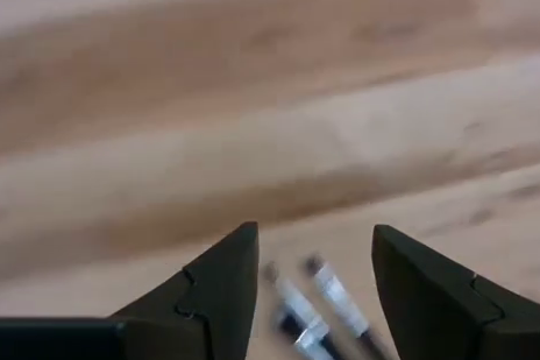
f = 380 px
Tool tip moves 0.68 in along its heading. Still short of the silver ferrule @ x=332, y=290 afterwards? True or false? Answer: True.
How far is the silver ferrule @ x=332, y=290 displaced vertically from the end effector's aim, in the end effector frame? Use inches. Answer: down: 1.6
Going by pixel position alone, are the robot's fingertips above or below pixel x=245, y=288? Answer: Above.
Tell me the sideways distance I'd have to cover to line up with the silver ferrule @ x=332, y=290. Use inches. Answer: right: 0.5
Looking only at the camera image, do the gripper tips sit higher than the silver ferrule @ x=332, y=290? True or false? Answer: True.
